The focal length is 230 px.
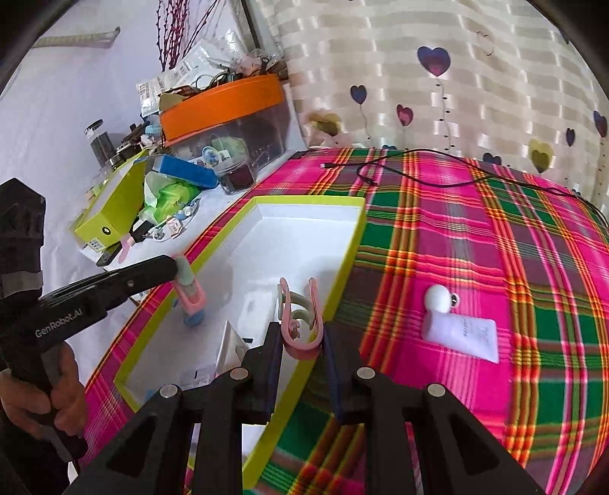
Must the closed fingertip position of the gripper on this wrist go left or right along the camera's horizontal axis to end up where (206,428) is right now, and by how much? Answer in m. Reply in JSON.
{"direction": "left", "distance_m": 0.029}

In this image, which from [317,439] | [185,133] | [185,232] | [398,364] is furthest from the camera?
[185,133]

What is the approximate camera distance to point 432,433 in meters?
0.05

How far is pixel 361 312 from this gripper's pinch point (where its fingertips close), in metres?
0.07

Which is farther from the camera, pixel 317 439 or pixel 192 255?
pixel 192 255

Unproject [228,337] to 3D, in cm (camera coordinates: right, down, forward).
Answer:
(-3.8, 3.6, 11.2)

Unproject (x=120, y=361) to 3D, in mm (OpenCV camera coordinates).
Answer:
(-214, 111, 197)

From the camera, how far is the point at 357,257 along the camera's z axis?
0.748 feet

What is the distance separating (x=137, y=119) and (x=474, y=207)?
3.744 ft

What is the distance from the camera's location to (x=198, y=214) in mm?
408

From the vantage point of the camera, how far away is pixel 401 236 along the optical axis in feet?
0.77

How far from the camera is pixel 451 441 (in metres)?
0.04

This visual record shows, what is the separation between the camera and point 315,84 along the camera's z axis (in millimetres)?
362

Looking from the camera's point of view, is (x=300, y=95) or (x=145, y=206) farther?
(x=145, y=206)

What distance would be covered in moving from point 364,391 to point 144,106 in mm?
659

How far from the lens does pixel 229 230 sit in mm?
270

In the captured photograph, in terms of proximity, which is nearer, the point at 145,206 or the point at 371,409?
the point at 371,409

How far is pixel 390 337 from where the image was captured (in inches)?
6.37

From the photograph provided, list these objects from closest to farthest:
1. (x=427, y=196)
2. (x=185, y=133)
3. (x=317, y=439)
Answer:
1. (x=317, y=439)
2. (x=427, y=196)
3. (x=185, y=133)

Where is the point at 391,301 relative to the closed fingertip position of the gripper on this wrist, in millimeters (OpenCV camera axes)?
(73, -8, 54)

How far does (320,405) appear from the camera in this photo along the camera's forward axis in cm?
13.9

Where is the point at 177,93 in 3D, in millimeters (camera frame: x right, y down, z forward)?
(-255, -355, 326)

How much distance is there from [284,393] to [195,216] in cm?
38.4

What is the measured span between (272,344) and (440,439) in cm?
7.7

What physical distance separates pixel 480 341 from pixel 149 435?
0.20m

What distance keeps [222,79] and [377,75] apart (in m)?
0.31

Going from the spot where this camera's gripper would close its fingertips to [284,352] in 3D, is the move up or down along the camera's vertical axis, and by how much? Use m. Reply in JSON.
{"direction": "down", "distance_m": 0.028}
